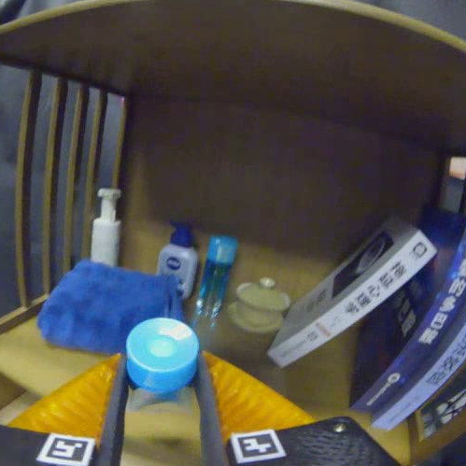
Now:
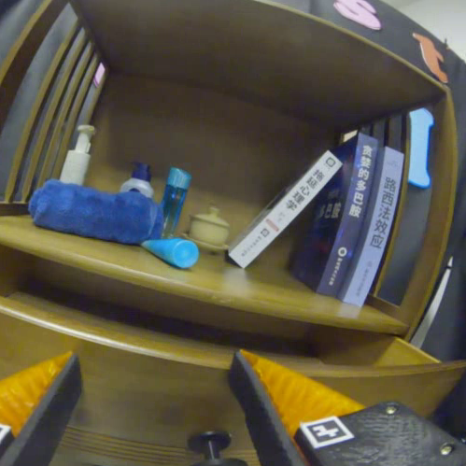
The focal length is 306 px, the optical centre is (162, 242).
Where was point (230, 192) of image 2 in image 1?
[296, 248]
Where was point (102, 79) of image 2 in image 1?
[121, 113]
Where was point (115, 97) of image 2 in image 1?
[146, 129]
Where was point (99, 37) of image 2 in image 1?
[81, 76]
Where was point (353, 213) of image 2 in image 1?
[424, 338]
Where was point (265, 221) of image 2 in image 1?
[314, 325]
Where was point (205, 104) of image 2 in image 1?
[258, 126]
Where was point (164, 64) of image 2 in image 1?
[182, 88]
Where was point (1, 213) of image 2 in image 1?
[17, 323]
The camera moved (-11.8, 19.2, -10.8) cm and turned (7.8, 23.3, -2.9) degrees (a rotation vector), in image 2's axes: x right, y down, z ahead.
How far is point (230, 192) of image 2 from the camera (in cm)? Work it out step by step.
Match in image 1: (296, 248)
Lens distortion: too large to triangulate
Depth by eye ≈ 59.4 cm
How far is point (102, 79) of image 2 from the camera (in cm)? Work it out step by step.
Match in image 1: (121, 113)
Lens distortion: too large to triangulate
Depth by eye ≈ 54.5 cm
